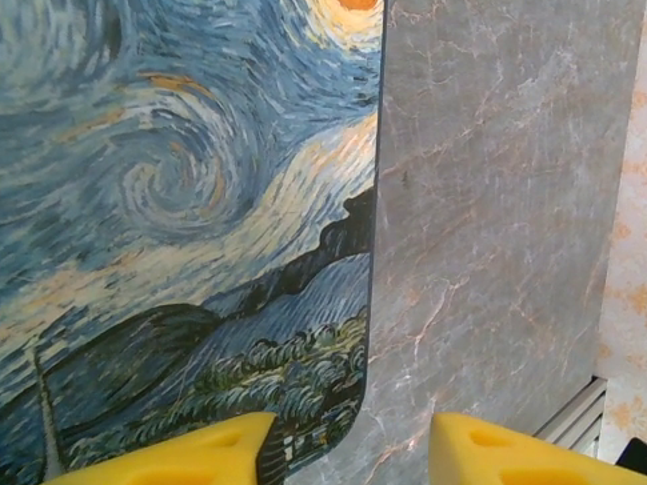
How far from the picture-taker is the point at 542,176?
0.366m

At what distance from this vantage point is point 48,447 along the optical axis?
0.257 feet

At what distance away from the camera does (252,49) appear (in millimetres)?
91

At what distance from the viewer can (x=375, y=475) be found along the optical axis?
0.280 meters

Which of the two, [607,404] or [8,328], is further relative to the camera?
[607,404]

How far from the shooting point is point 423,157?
10.22 inches

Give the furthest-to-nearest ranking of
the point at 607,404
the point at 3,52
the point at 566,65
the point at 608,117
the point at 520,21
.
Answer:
the point at 607,404 → the point at 608,117 → the point at 566,65 → the point at 520,21 → the point at 3,52

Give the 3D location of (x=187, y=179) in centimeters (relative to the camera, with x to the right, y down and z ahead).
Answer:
(-2.2, -1.0, 8.7)

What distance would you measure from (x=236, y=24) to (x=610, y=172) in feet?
1.567

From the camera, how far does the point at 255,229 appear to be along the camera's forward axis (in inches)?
3.88

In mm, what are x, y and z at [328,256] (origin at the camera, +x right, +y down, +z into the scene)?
(1, 3, 114)

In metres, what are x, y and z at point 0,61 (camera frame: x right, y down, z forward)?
(-0.040, -0.022, 0.066)

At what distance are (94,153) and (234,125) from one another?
2.4 cm

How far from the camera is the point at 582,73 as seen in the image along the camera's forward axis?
0.387 metres

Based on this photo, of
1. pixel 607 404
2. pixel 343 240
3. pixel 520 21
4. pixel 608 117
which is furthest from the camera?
pixel 607 404

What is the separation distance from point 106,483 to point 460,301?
0.269m

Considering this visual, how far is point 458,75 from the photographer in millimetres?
269

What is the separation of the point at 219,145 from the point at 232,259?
2.0 cm

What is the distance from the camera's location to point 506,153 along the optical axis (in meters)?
0.322

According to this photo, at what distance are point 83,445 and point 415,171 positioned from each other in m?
0.205

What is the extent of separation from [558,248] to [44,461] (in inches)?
15.96

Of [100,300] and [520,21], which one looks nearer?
[100,300]

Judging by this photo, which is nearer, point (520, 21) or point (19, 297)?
point (19, 297)
